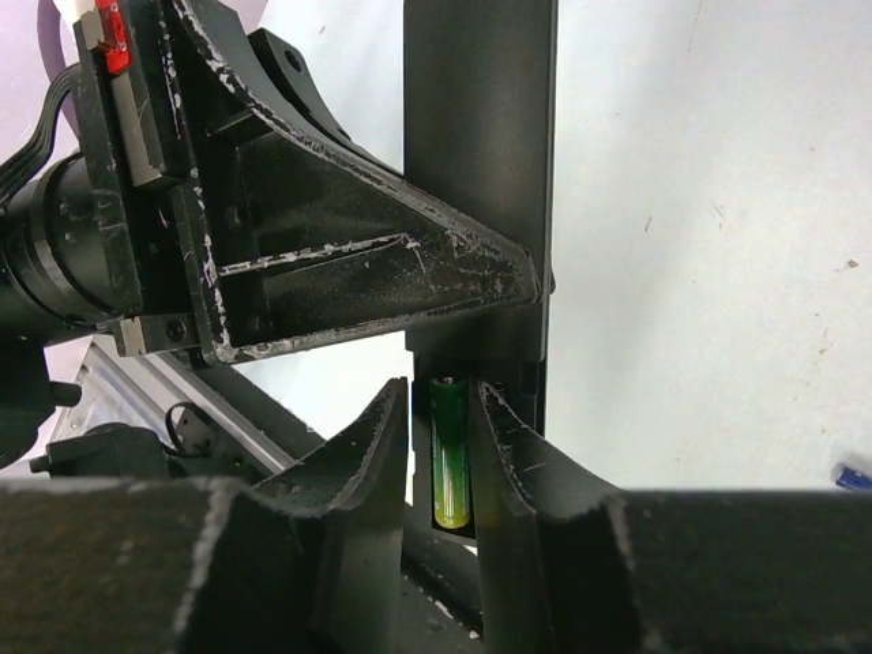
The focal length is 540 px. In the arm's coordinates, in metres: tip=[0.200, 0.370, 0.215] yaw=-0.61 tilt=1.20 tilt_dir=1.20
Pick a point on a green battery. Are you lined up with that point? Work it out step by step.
Green battery: pixel (450, 454)
Spot straight below the gripper: (437, 390)
Error right in the picture ≈ 0.003 m
Error up in the picture ≈ -0.017 m
Picture right, in the arm's axes = (cos(yaw), sin(yaw)) = (cos(-0.61), sin(-0.61)) = (0.820, -0.573)
Picture up, in the arm's axes = (-sin(yaw), cos(yaw)) = (0.573, 0.820)
Move = error right · picture right + error up · picture up = 0.003 · (0.820, -0.573) + (-0.017) · (0.573, 0.820) = (-0.007, -0.016) m
Target = tip + move = (0.200, 0.370) + (-0.007, -0.016) = (0.193, 0.354) m
Distance to move = √((-0.007)² + (-0.016)²) = 0.017 m
Lined up (within 0.02 m)? 0.017 < 0.02, so yes
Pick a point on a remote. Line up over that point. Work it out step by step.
Remote: pixel (480, 164)
Spot straight below the gripper: (437, 390)
Error right in the picture ≈ 0.025 m
Error up in the picture ≈ 0.054 m
Picture right, in the arm's axes = (cos(yaw), sin(yaw)) = (cos(-0.61), sin(-0.61)) = (0.820, -0.573)
Picture up, in the arm's axes = (-sin(yaw), cos(yaw)) = (0.573, 0.820)
Move = error right · picture right + error up · picture up = 0.025 · (0.820, -0.573) + 0.054 · (0.573, 0.820) = (0.051, 0.030) m
Target = tip + move = (0.200, 0.370) + (0.051, 0.030) = (0.251, 0.400) m
Distance to move = √(0.051² + 0.030²) = 0.059 m
Lined up before the move (within 0.02 m)? 0.059 ≥ 0.02, so no
